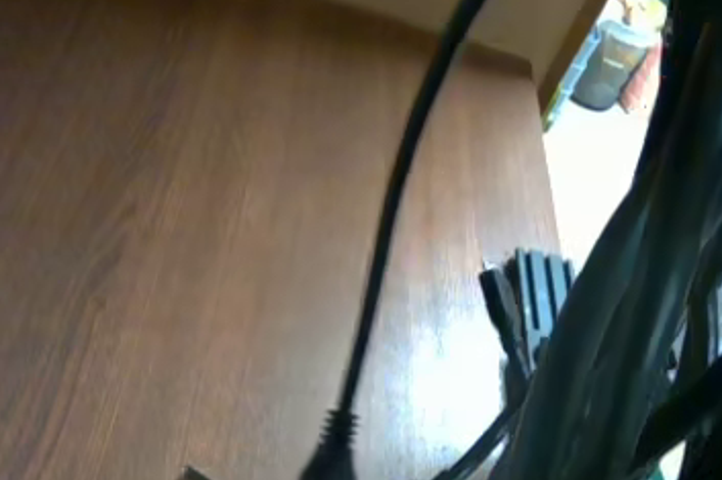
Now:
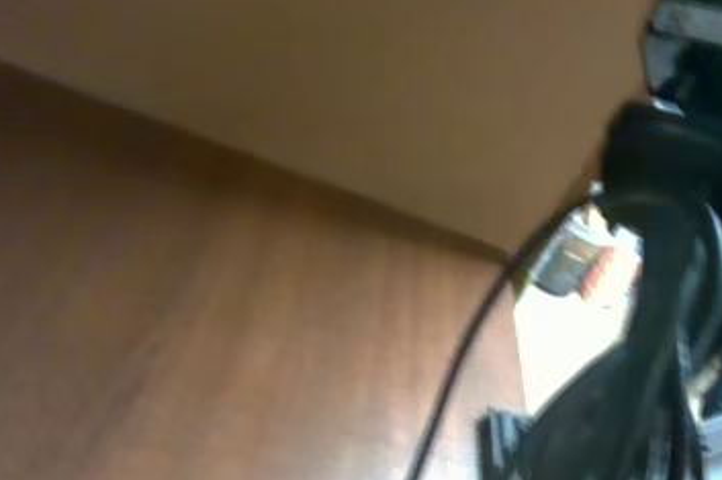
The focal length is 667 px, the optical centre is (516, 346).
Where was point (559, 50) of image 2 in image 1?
out of view
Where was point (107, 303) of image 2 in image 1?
[69, 162]
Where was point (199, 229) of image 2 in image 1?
[165, 64]
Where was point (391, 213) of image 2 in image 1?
[391, 25]
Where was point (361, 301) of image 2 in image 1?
[362, 136]
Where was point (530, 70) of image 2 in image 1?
out of view
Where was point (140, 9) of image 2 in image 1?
out of view
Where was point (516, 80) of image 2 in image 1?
out of view
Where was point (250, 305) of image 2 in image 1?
[234, 151]
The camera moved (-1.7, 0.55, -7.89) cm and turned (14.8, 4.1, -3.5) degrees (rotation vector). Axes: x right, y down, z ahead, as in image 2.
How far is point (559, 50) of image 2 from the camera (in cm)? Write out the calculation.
Match in image 1: out of view, so can't triangulate
Depth by eye: about 81.2 cm
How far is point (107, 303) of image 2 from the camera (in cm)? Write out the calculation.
Match in image 1: (69, 162)
Lens distortion: small
Without the rotation = (69, 162) rotated by (-14.8, -4.1, 3.5) degrees = (25, 306)
Shift in x = 25 - 107 = -82 px
Pixels from centre = 25 - 516 = -491 px
Depth = (focal length * move right - pixels from centre * move ahead) / shift = (667 * (-1.7) - (-491) * (-7.89)) / (-82) = (-1133.9 - 3873.99) / (-82) = -5007.89 / (-82) = 61.1 cm
